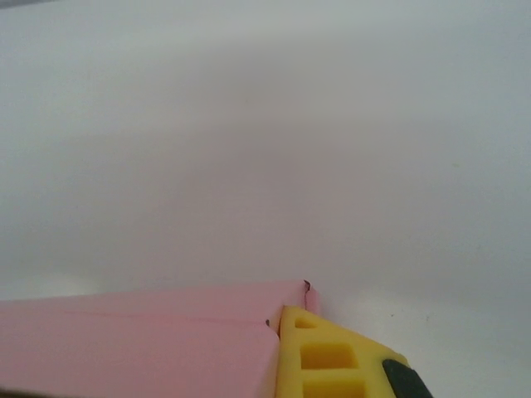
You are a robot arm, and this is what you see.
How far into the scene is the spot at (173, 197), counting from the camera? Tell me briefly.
9.6 inches.
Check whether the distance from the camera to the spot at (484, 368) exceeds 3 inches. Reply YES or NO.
YES
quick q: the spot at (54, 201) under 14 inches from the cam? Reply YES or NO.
YES
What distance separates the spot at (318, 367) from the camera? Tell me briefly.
About 2.9 inches from the camera.
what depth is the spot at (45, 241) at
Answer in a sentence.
The depth is 10.0 inches.
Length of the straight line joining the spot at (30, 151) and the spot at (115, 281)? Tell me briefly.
About 6.5 inches, straight-line.
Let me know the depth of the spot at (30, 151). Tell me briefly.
11.6 inches, roughly.
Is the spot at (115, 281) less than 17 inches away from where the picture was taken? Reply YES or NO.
YES
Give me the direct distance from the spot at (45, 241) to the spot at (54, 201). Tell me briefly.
1.3 inches
